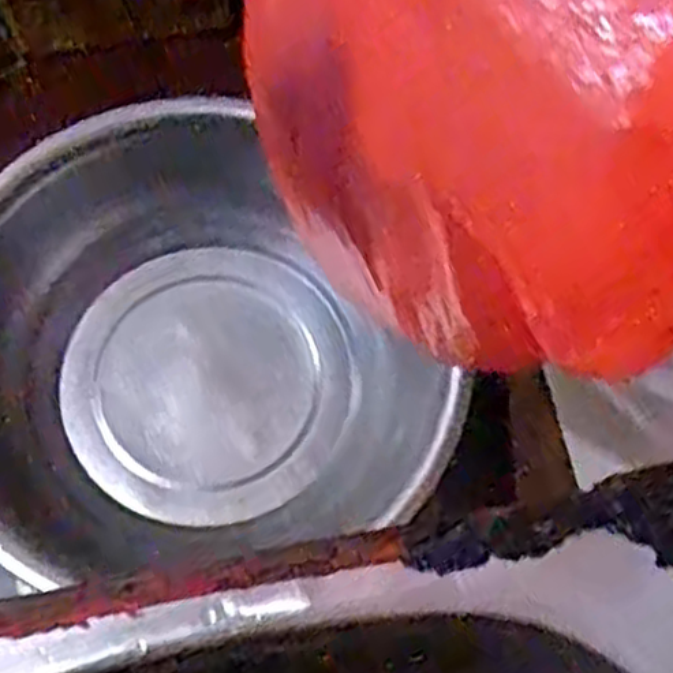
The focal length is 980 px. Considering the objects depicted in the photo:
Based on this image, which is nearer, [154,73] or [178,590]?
[178,590]

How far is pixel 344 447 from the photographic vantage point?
0.704 metres

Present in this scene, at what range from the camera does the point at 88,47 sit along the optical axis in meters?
0.562

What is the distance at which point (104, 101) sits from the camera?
65.8 cm

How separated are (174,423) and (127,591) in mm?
320

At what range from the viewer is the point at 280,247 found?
29.70 inches

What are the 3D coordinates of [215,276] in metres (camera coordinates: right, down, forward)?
(-0.091, -0.045, 0.735)

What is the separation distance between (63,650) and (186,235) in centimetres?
42.9

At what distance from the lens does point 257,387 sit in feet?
2.269

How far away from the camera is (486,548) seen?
0.376 meters

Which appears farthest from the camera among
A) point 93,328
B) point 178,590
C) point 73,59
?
point 93,328

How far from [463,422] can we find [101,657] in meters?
0.301

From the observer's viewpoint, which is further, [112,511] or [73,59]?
[112,511]

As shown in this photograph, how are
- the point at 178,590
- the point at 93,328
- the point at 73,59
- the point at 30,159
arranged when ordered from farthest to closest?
the point at 93,328 > the point at 30,159 > the point at 73,59 > the point at 178,590

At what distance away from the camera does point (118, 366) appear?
696 mm

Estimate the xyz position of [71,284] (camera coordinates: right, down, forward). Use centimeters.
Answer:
(-19.5, -3.8, 71.9)

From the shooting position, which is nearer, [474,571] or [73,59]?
[474,571]

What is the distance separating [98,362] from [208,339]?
81 millimetres

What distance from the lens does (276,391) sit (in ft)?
2.268

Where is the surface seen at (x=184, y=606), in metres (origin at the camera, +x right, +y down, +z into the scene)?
(-0.056, 0.099, 0.360)

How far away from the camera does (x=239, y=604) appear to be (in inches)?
14.20

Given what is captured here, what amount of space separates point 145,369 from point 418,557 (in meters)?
0.364

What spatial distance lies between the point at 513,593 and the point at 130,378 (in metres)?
0.388
